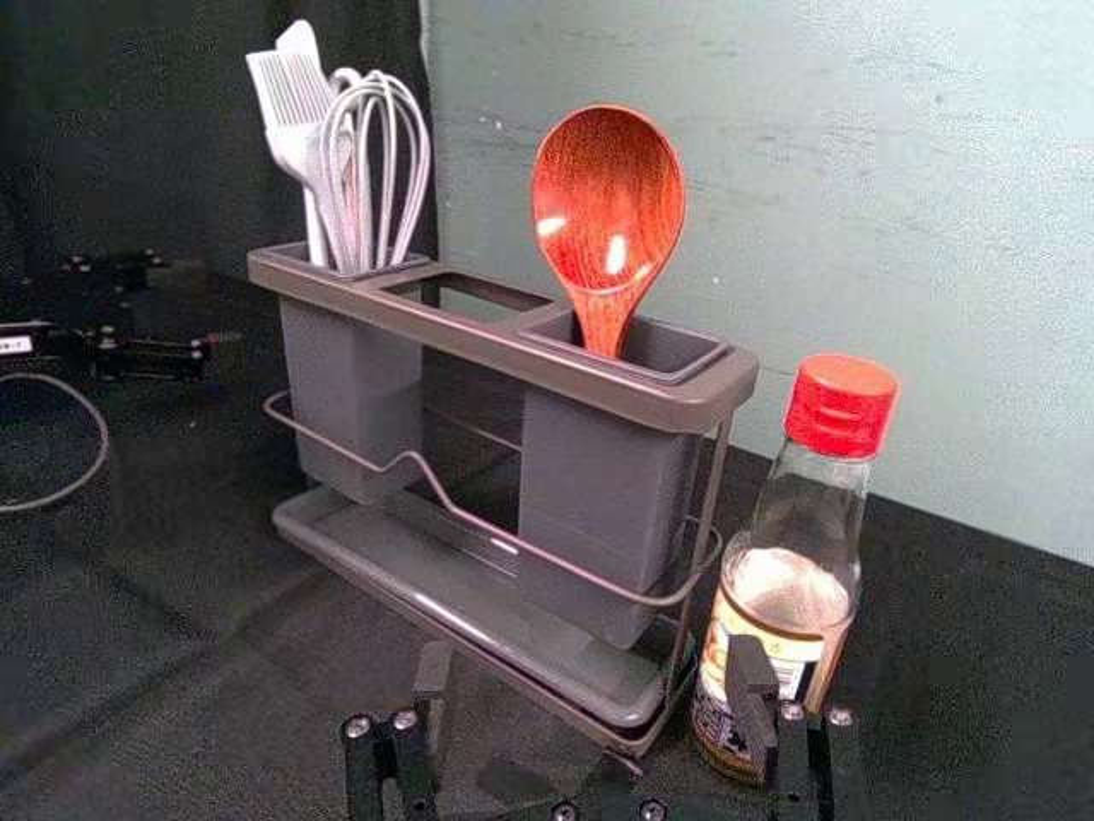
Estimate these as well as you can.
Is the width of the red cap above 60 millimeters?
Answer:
no
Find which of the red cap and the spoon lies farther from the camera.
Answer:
the spoon
